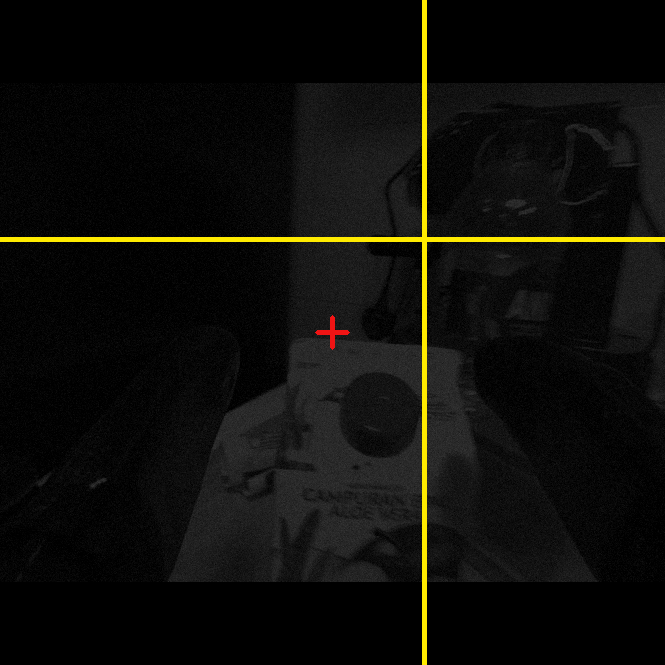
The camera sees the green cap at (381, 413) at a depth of 13.9 centimeters.
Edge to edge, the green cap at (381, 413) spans 2.6 centimeters.
